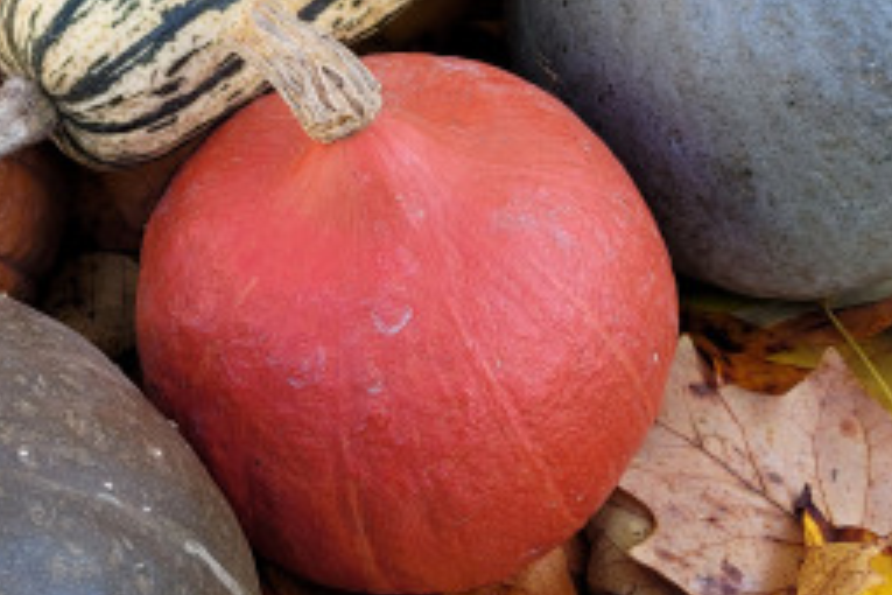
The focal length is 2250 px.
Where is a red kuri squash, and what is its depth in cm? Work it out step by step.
Position in the image: (404, 313)
Edge pixels: (264, 12), (522, 565)
Size in the image = sqrt((522 - 264)**2 + (565 - 12)**2) = 610 px
True size ~ 16.7 cm
Depth = focal length * true size / size in the image = 2250 * 16.7 / 610 = 61.6 cm
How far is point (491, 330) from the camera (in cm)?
60.3
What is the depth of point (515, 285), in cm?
60.7
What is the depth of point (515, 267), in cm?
60.8
